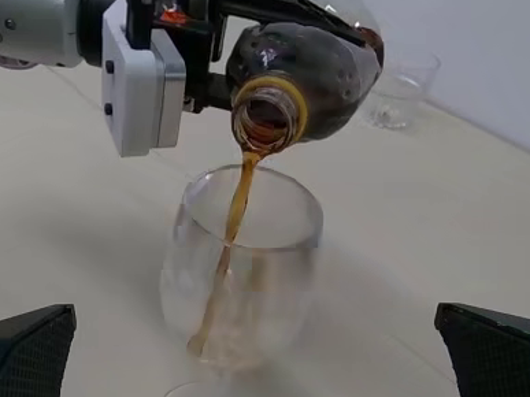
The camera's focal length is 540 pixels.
From the image, the width of the bottle is estimated at 47 mm.
The bottle lies at roughly 215 mm from the camera.
